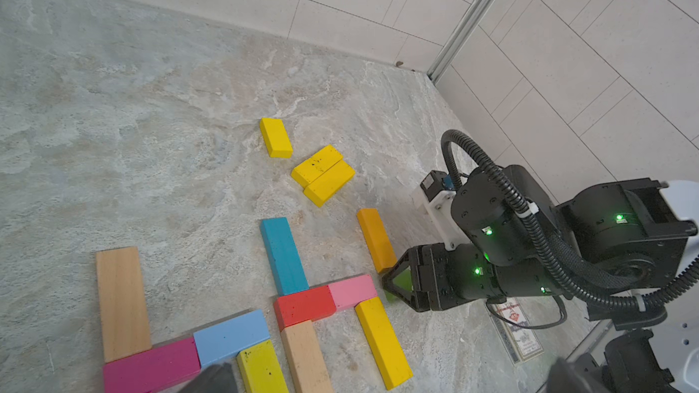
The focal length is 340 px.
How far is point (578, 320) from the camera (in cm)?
63.0
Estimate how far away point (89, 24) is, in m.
0.432
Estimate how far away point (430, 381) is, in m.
0.396
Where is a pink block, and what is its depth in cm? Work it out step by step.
Pixel: (158, 368)
Edge pixels: (143, 352), (156, 391)
Apparent size = √((156 − 143)² + (391 − 352)²) = 41 px
True size ≈ 3.0 cm
Depth = focal length × true size / apparent size = 340 × 3.0 / 41 = 24.9 cm
